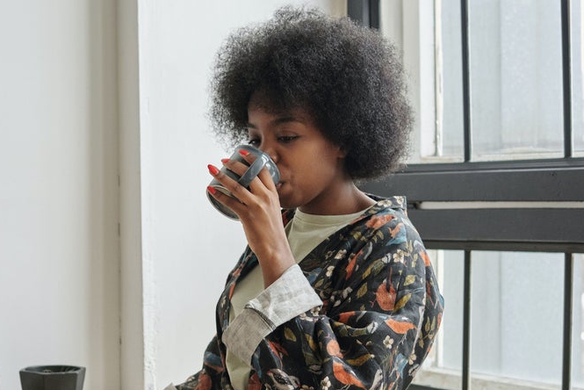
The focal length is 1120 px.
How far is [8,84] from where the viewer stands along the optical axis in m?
2.64

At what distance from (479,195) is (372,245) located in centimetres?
76

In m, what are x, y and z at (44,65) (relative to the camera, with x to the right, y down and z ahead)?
(-0.60, -0.31, 2.70)

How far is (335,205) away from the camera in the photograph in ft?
7.00

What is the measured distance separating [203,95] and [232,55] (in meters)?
0.59

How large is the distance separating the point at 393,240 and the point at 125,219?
1.01 m

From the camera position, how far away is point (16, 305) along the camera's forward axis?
8.62ft

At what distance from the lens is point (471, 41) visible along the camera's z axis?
2785 mm

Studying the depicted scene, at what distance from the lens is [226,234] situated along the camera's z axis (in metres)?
2.90

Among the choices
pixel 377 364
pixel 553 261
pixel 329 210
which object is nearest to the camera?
pixel 377 364

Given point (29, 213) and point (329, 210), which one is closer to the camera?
point (329, 210)

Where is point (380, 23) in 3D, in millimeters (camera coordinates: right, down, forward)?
(236, -460, 3073)

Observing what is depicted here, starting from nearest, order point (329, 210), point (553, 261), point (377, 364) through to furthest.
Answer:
point (377, 364), point (329, 210), point (553, 261)

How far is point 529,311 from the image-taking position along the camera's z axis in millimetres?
2607

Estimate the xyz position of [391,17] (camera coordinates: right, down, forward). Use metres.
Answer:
(0.26, -0.47, 3.04)

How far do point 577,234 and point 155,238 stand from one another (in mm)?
1002

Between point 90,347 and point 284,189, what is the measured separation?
95 centimetres

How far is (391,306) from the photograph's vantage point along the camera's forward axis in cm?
187

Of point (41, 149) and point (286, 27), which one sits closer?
point (286, 27)

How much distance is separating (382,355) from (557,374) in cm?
90

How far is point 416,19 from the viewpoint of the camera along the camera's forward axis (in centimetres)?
296

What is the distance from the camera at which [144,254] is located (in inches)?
107

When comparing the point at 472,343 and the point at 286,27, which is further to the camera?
the point at 472,343
